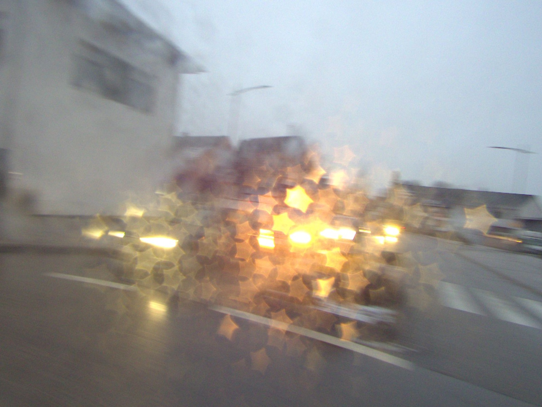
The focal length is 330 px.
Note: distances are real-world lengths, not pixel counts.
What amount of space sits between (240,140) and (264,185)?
111 ft

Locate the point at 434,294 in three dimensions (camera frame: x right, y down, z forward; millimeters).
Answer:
(3955, 2117, 8154)

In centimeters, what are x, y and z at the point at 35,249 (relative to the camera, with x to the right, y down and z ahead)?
(-510, 96, 707)

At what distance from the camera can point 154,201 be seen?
15970mm

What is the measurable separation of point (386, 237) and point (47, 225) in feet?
41.6

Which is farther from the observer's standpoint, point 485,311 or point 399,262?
point 399,262

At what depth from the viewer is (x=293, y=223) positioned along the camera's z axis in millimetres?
11399

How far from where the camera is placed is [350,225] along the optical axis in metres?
18.8

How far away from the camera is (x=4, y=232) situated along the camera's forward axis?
26.0 feet

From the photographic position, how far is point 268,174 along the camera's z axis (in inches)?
1302

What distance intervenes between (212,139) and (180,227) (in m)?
37.7

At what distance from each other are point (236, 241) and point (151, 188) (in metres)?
9.40

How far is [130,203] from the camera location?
1476 centimetres

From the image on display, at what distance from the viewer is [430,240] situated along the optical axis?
51252 mm

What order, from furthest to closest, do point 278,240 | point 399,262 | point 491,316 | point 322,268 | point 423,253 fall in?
point 423,253 > point 399,262 > point 278,240 > point 491,316 > point 322,268

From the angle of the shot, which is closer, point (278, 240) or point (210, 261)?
point (210, 261)

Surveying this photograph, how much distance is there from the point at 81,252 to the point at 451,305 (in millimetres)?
8295

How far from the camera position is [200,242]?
22.4ft

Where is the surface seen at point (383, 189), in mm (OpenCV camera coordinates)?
(4551, -545, 13683)

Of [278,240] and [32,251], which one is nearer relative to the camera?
[32,251]

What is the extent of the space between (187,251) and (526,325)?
659cm

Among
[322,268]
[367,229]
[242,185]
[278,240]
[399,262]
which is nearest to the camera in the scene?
[322,268]

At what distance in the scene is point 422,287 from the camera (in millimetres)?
8782
